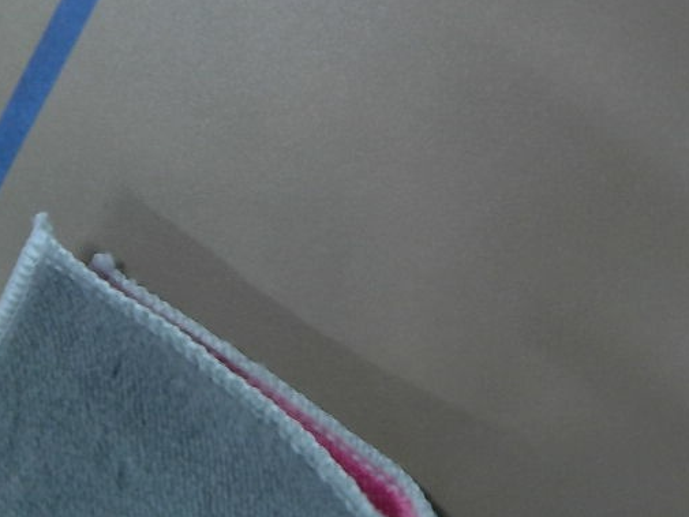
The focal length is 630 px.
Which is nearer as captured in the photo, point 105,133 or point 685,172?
point 685,172

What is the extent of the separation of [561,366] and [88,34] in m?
0.152

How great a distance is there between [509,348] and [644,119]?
0.062m

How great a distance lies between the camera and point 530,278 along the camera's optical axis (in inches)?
6.05

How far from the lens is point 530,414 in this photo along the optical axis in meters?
0.156

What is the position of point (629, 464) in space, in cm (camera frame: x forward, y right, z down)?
(15.2, 6.7, 4.8)

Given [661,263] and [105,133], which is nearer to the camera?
[661,263]

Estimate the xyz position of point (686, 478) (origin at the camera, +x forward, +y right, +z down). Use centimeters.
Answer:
(15.0, 7.9, 5.1)

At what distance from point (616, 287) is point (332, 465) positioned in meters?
0.080

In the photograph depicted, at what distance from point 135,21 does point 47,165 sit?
1.89 inches

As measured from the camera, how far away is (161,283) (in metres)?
0.172

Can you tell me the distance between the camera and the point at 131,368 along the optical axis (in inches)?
6.52

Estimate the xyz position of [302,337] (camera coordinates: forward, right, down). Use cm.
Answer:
(16.5, -1.1, 2.1)

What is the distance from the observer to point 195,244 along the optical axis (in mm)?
169

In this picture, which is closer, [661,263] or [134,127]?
[661,263]

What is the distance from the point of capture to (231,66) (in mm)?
164

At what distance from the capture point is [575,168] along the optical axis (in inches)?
5.90

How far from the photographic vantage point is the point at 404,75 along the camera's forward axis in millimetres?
156

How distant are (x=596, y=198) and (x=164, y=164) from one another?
11.1 centimetres

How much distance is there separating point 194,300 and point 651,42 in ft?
0.424

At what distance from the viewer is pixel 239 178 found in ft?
0.543
